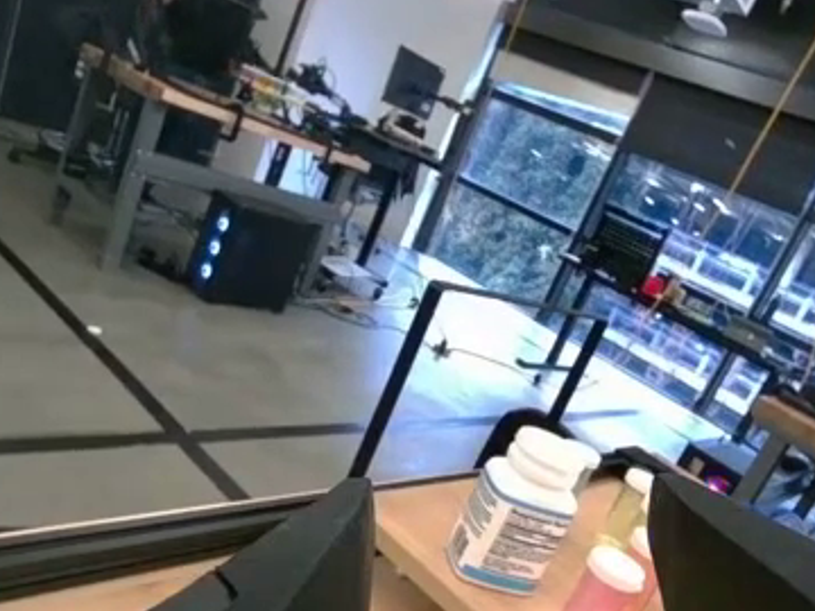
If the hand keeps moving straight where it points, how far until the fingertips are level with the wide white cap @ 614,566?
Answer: I'd say 19.0cm.
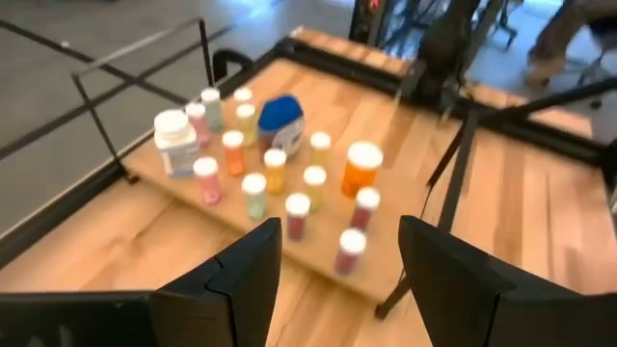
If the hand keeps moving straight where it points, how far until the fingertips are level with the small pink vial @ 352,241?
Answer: I'd say 17.7cm.
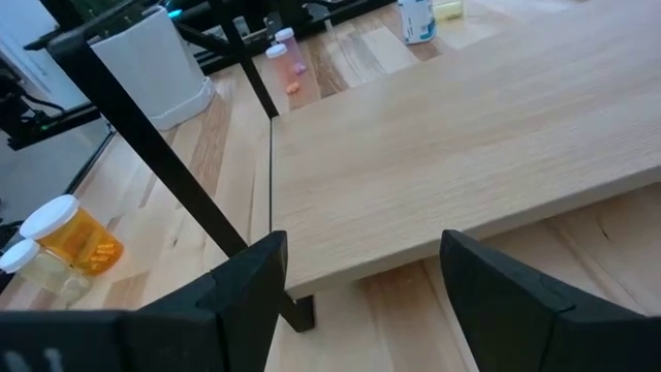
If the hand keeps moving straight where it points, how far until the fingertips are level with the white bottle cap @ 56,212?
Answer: I'd say 15.8cm.
